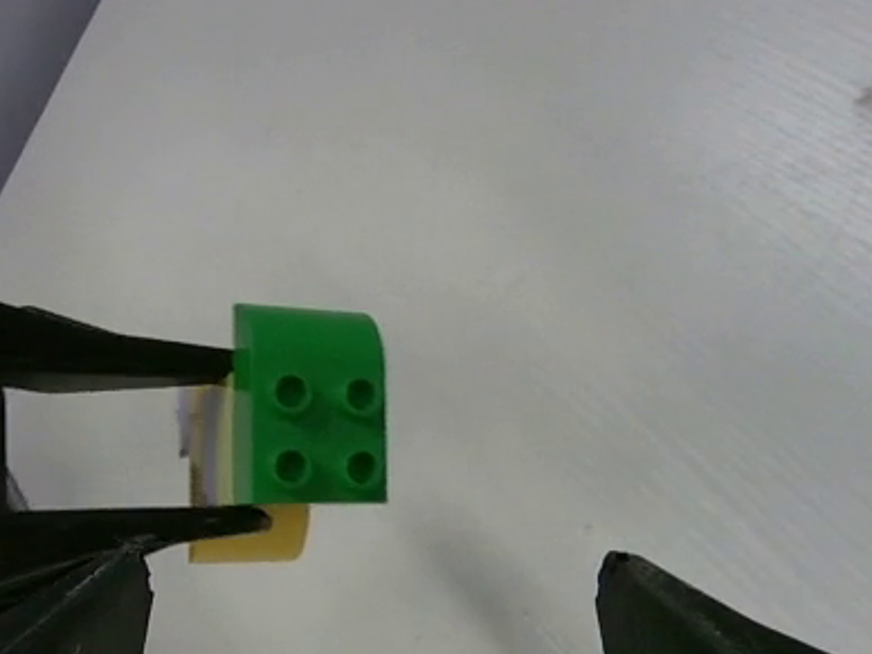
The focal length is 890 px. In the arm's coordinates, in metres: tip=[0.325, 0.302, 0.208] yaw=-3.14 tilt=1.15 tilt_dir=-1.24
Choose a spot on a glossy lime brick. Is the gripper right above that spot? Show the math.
Glossy lime brick: pixel (311, 405)
Spot straight below the gripper: (719, 589)
Gap right in the picture: about -0.034 m
Gap up in the picture: about 0.038 m
Picture right, in the arm's axes = (cos(yaw), sin(yaw)) = (cos(-3.14), sin(-3.14)) = (-1.000, -0.002)
Picture up, in the arm's axes = (-sin(yaw), cos(yaw)) = (0.002, -1.000)
Move = gap right * picture right + gap up * picture up = -0.034 * (-1.000, -0.002) + 0.038 * (0.002, -1.000) = (0.034, -0.038) m
New position = tip + move = (0.325, 0.302) + (0.034, -0.038) = (0.359, 0.264) m
Length of the move = sqrt(0.034^2 + (-0.038)^2) = 0.051 m
Lined up (within 0.02 m)? 0.051 >= 0.02, so no
